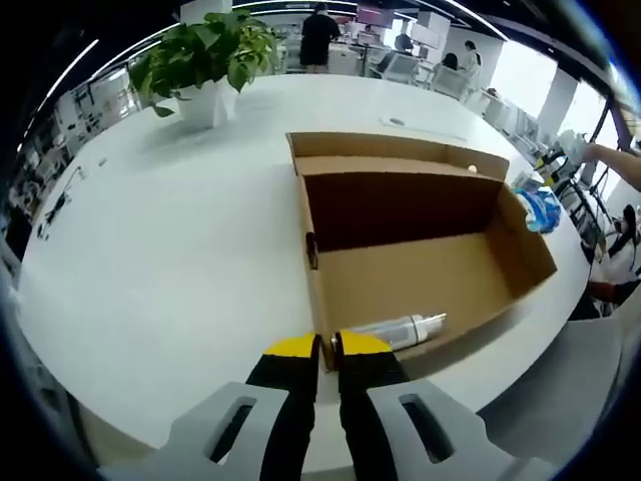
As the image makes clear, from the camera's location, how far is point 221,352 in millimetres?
164

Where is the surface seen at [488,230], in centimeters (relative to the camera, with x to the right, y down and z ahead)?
(25.4, -1.2, 26.6)

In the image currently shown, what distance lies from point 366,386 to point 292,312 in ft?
0.47

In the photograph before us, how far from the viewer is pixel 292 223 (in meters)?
0.26

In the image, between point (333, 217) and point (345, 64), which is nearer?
point (333, 217)

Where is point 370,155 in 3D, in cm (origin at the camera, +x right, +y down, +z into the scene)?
(7.0, -13.8, 33.0)

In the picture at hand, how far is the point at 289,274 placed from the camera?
0.22 metres

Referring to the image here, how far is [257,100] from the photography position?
517 millimetres

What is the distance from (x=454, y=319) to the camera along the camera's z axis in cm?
19.6

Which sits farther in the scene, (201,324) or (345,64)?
(345,64)

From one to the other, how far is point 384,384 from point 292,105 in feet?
1.99

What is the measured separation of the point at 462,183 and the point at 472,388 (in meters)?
0.24

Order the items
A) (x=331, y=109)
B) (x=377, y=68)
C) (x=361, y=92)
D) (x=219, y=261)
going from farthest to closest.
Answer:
(x=377, y=68) > (x=361, y=92) > (x=331, y=109) > (x=219, y=261)

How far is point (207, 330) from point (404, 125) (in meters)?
0.58

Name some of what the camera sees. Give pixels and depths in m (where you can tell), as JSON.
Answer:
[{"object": "blue packs", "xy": [541, 205]}, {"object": "potted plant", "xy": [205, 55]}, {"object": "clear pump bottle", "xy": [401, 327]}, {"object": "white table", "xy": [170, 261], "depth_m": 0.211}, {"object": "brown shoe box", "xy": [421, 272], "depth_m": 0.229}]

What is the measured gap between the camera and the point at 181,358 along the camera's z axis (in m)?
0.15

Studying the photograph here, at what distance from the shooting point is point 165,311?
0.18 meters

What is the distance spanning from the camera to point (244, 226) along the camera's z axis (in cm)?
24.9
